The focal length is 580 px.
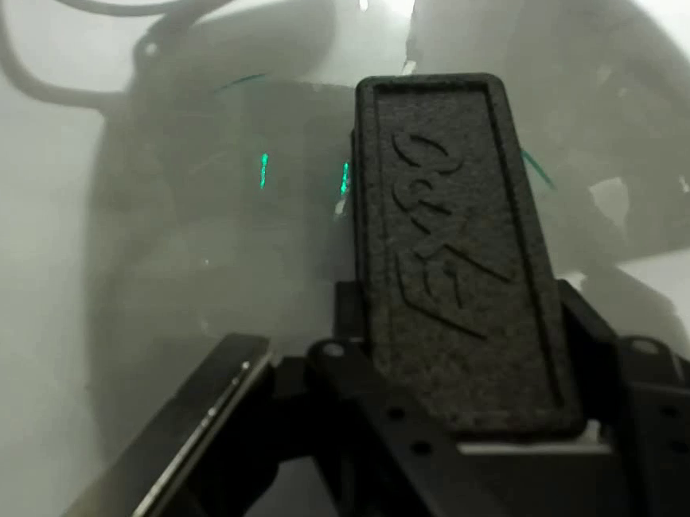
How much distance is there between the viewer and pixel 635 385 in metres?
0.103

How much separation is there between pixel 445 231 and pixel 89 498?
104 mm

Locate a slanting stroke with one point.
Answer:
(536, 169)

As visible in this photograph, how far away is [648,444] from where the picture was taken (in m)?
0.087

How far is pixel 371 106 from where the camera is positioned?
0.585 feet

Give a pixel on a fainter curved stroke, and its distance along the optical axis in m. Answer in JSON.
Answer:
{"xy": [246, 79], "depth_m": 0.258}

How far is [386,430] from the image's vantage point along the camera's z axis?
9.0cm

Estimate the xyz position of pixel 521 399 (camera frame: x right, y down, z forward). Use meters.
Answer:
(0.040, 0.032, 0.132)

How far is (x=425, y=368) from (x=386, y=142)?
0.071 meters

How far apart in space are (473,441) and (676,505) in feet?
0.193

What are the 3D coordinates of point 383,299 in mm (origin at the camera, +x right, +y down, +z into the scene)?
(10, 10, 145)

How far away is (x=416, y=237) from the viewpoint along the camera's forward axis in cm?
15.5

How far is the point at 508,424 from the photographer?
0.419 feet

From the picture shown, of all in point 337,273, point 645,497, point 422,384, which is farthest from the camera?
point 337,273

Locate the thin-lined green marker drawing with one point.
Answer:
(263, 170)

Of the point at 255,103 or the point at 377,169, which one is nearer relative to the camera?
the point at 377,169

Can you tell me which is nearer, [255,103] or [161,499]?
[161,499]

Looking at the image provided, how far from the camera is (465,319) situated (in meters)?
0.142

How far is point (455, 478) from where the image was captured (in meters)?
0.077
